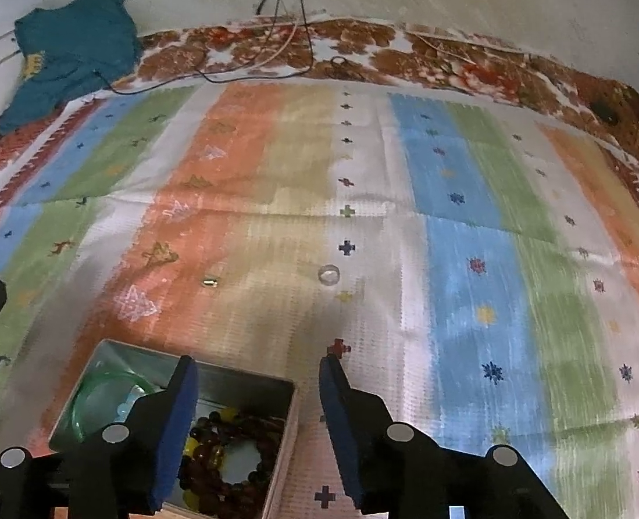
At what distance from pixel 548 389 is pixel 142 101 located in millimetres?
807

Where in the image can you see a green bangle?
(103,383)

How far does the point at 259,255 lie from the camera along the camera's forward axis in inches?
13.85

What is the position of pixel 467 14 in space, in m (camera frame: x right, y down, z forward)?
(0.452, -0.696, 0.781)

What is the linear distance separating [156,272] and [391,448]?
316 mm

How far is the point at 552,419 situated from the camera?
0.790ft

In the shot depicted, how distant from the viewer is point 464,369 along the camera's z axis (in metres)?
0.275

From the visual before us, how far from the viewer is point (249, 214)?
39.2cm

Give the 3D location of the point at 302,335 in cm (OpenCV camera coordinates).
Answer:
(-1.4, 6.3, 29.3)

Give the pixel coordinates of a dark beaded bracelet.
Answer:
(233, 462)

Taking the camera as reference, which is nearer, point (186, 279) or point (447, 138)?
point (186, 279)

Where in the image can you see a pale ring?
[329, 275]

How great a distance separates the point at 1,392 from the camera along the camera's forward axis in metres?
0.213

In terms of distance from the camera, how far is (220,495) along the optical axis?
0.642 ft

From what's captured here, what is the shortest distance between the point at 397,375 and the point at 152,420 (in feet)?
0.731

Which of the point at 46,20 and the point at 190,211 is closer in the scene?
the point at 190,211

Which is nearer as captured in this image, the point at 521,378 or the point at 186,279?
the point at 521,378

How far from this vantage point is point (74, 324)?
0.896 ft

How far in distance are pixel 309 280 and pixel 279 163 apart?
201mm

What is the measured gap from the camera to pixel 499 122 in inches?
24.11
